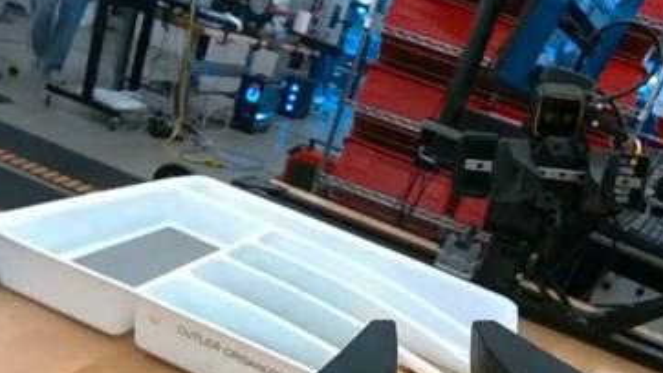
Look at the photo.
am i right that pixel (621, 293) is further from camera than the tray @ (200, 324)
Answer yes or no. Yes.
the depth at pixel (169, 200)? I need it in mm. 640
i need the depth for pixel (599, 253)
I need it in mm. 1095
